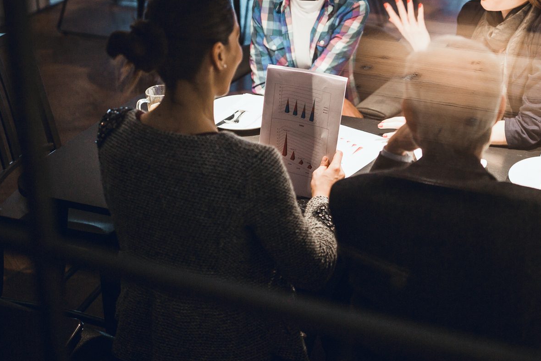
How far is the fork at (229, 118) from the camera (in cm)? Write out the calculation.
Opposite edges: (218, 126), (245, 110)
Physical size ≈ 8.0 cm
Size in pixels = √((245 − 218)² + (126 − 110)²) = 31 px
Focal length ≈ 780 px
Distance = focal length × physical size ÷ size in pixels = 780 × 8.0 ÷ 31 = 201.3 cm
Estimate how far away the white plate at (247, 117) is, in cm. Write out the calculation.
Opposite edges: (213, 112), (262, 112)
Physical size ≈ 12.8 cm
Size in pixels = 262 − 213 = 49 px
Distance = focal length × physical size ÷ size in pixels = 780 × 12.8 ÷ 49 = 203.8 cm
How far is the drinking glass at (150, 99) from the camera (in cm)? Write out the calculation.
Opposite edges: (162, 84), (142, 111)
Physical size ≈ 7.9 cm
Size in pixels = √((162 − 142)² + (111 − 84)²) = 34 px
Distance = focal length × physical size ÷ size in pixels = 780 × 7.9 ÷ 34 = 181.2 cm
